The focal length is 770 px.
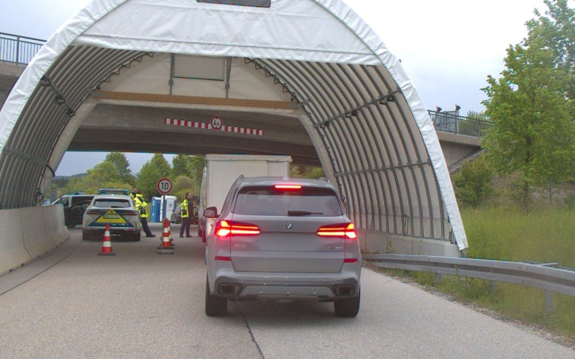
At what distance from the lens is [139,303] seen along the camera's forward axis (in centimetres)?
1100

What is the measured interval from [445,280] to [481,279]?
1688 mm

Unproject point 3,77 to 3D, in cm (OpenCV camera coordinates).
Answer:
(-1147, -394, 3185)

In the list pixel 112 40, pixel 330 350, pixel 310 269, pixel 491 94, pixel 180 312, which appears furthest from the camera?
pixel 491 94

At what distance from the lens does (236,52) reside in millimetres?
16778

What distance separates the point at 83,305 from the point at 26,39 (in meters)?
24.1

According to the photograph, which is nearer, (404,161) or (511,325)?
(511,325)

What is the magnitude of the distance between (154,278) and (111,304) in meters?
3.44

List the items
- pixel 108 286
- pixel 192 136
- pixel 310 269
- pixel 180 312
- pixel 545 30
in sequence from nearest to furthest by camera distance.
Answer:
pixel 310 269 < pixel 180 312 < pixel 108 286 < pixel 545 30 < pixel 192 136

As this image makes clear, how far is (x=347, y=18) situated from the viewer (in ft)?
56.5

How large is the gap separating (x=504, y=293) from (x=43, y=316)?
22.8ft

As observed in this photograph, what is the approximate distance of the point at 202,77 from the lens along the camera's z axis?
2663 centimetres

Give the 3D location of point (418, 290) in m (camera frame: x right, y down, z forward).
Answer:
(2.21, 1.80, 12.98)

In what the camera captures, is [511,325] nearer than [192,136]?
Yes

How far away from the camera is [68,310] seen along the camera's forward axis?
1030 centimetres

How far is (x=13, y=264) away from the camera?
1552cm

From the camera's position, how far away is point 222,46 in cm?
1667

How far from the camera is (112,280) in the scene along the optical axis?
1392 cm

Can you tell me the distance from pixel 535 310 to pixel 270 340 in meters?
4.13

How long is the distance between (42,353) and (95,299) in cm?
398

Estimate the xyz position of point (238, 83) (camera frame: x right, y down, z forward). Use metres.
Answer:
(-1.68, -3.16, 26.87)

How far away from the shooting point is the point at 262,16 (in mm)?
16930

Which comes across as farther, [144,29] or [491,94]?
[491,94]
